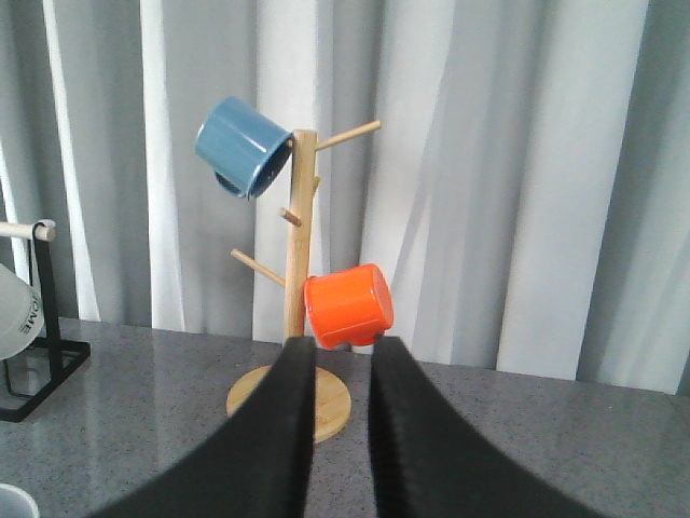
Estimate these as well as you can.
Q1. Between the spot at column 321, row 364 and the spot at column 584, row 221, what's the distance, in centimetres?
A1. Around 34.4 cm, point to point.

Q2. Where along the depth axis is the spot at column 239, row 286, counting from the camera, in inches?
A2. I'd say 27.9 in.

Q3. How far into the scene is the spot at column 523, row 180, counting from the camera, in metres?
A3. The depth is 0.598 m.

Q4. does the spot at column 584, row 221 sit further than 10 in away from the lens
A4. Yes.

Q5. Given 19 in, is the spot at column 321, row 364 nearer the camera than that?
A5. No.

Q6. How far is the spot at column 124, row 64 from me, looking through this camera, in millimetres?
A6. It's 640 mm away.

